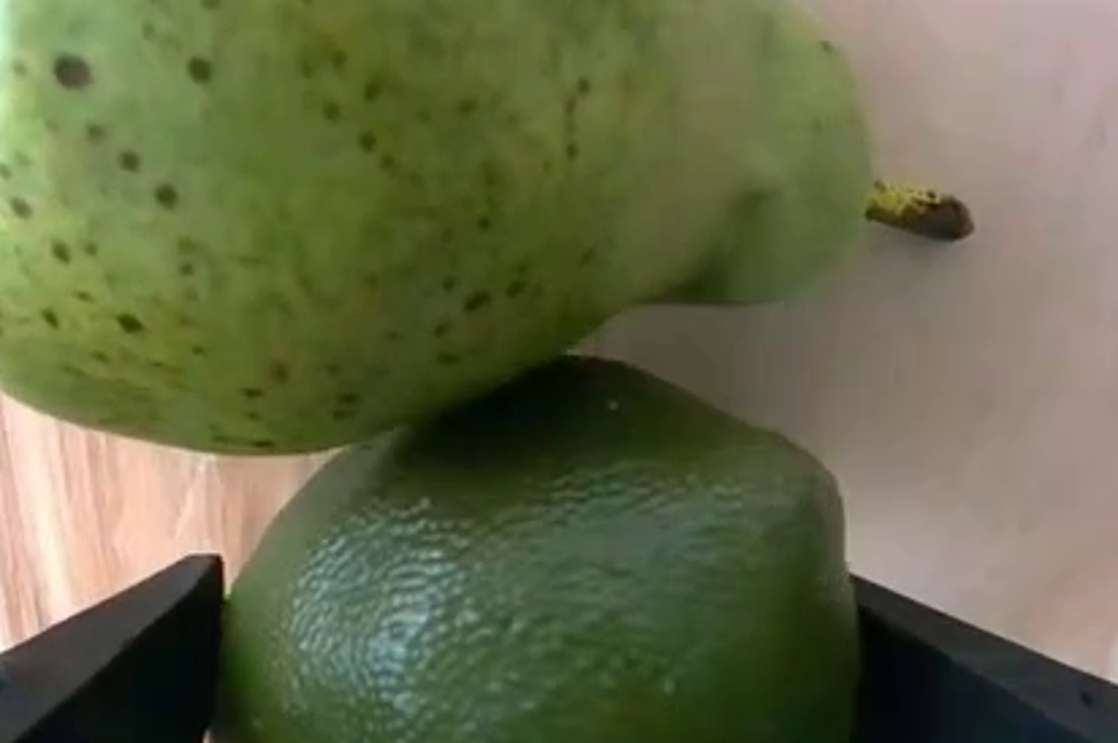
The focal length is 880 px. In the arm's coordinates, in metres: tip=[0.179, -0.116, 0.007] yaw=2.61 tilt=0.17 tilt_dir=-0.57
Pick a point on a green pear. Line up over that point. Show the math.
Green pear: at (270, 188)
Where the gripper would land: (523, 602)
Offset right in the picture ≈ -0.014 m
Offset up in the picture ≈ 0.052 m
Picture right, in the arm's axes = (cos(yaw), sin(yaw)) = (cos(2.61), sin(2.61)) = (-0.862, 0.507)
Picture up, in the arm's axes = (-sin(yaw), cos(yaw)) = (-0.507, -0.862)
Move = offset right · picture right + offset up · picture up = -0.014 · (-0.862, 0.507) + 0.052 · (-0.507, -0.862) = (-0.014, -0.052) m
New position = tip + move = (0.179, -0.116) + (-0.014, -0.052) = (0.165, -0.168) m
Distance to move = √((-0.014)² + (-0.052)²) = 0.054 m
Lined up before the move (within 0.02 m)? 0.054 ≥ 0.02, so no
